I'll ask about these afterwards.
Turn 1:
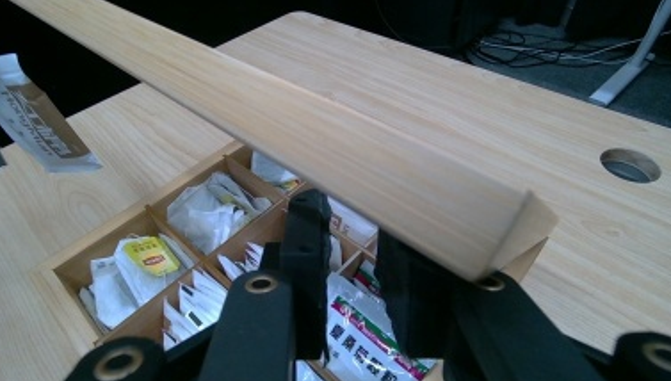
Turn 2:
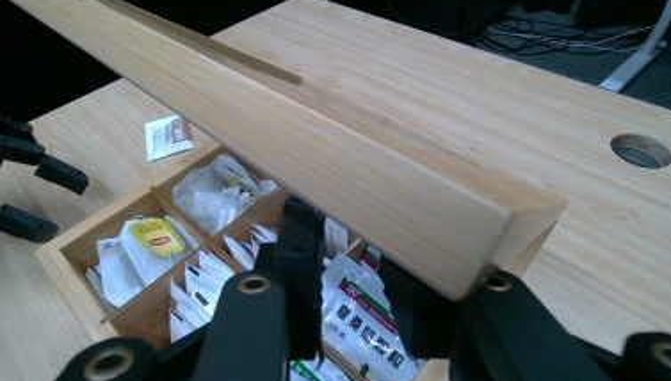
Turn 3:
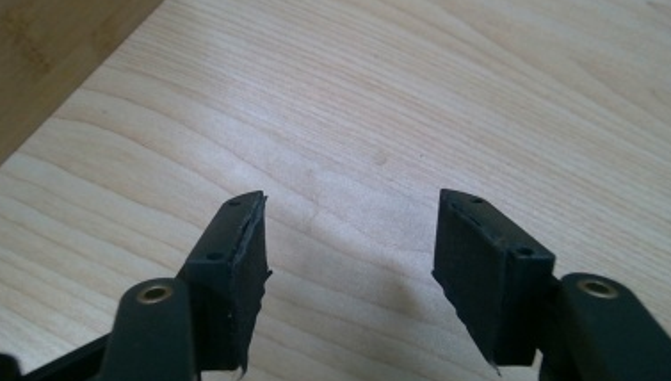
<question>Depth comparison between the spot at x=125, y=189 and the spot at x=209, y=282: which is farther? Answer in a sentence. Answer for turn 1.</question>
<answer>The spot at x=125, y=189 sits farther back.</answer>
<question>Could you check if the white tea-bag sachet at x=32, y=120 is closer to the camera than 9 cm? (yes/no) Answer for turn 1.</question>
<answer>no</answer>
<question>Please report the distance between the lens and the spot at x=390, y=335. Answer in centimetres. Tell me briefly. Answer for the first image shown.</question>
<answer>Somewhere near 19.2 cm.</answer>
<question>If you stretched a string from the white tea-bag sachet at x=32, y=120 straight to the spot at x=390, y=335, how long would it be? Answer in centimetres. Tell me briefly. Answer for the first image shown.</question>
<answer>Best guess: 21.1 cm.</answer>
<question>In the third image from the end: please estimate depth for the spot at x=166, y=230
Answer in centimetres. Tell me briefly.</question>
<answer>26.0 cm.</answer>
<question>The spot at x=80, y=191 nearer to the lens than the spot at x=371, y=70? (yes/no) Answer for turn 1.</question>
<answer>yes</answer>
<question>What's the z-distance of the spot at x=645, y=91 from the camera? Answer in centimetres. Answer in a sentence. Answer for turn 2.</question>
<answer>It's roughly 150.2 cm from the lens.</answer>
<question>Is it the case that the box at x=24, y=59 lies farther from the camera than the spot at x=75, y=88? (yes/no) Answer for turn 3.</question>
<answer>no</answer>
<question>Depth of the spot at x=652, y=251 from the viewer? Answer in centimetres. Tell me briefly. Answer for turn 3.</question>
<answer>Roughly 13.6 cm from the viewpoint.</answer>
